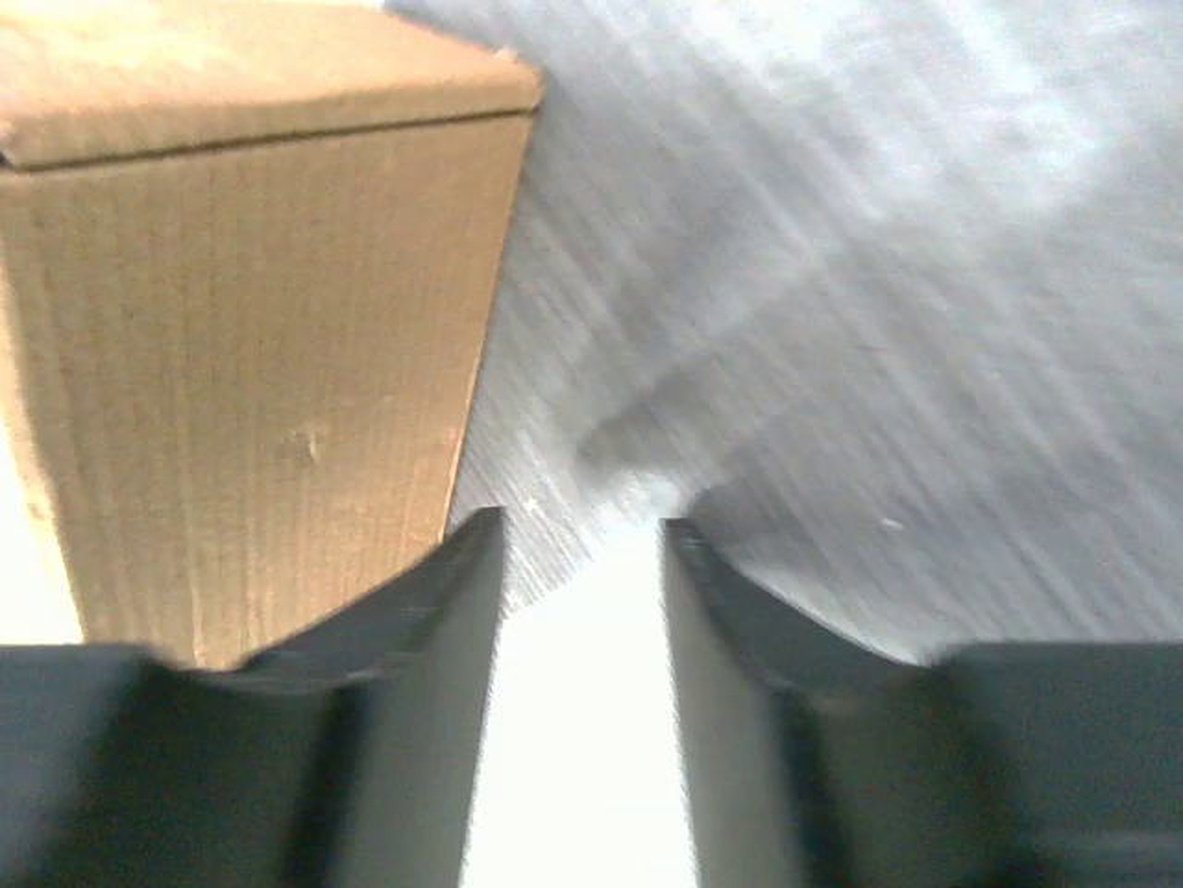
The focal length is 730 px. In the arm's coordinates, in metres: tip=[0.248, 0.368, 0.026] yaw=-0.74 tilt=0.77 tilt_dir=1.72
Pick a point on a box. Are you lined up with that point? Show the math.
Box: at (256, 195)
Where the gripper would land if lowered vertically: (619, 505)
Error right in the image ≈ -0.010 m
Error up in the image ≈ 0.069 m
Image right, in the arm's axes = (cos(yaw), sin(yaw)) = (cos(-0.74), sin(-0.74)) = (0.738, -0.674)
Image up, in the arm's axes = (-sin(yaw), cos(yaw)) = (0.674, 0.738)
Move = error right × image right + error up × image up = -0.010 × (0.738, -0.674) + 0.069 × (0.674, 0.738) = (0.039, 0.058) m
Target = tip + move = (0.248, 0.368) + (0.039, 0.058) = (0.287, 0.426) m
Length of the move = √(0.039² + 0.058²) = 0.070 m
Lined up (within 0.02 m)? 0.070 ≥ 0.02, so no
